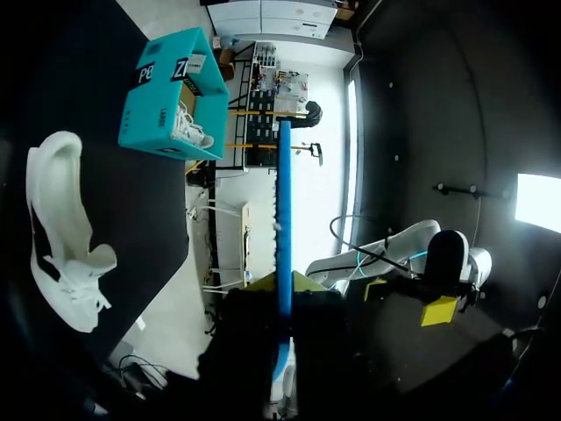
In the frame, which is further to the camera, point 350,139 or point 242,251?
point 350,139

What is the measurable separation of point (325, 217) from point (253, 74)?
2.87 m

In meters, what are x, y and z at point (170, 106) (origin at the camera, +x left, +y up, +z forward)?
(0.214, 0.180, 0.254)

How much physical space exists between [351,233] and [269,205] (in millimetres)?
1543

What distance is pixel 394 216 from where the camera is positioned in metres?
3.00

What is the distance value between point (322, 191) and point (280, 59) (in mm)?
2777

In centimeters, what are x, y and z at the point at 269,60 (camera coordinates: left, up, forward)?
(32.2, 268.3, 265.3)

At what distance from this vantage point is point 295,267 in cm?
344.9

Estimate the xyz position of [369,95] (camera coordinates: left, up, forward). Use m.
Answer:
(-1.597, 2.111, 2.857)

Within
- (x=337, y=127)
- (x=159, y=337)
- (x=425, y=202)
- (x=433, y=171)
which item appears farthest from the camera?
(x=337, y=127)

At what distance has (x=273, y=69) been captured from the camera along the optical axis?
2.82m

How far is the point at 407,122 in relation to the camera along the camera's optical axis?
99.66 inches

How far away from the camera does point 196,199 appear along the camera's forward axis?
2.58 m

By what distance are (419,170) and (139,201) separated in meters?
3.26

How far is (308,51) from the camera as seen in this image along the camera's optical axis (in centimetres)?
254.1

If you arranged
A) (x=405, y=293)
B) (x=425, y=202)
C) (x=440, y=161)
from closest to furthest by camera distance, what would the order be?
(x=405, y=293) → (x=440, y=161) → (x=425, y=202)

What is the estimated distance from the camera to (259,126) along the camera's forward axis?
260.8 centimetres

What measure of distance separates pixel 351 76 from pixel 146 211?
4069mm

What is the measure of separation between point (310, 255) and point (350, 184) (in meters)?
1.53

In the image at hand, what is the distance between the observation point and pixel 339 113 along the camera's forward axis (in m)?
3.19

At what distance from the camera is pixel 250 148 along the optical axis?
260.3cm

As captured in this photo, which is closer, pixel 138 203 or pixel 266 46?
pixel 138 203
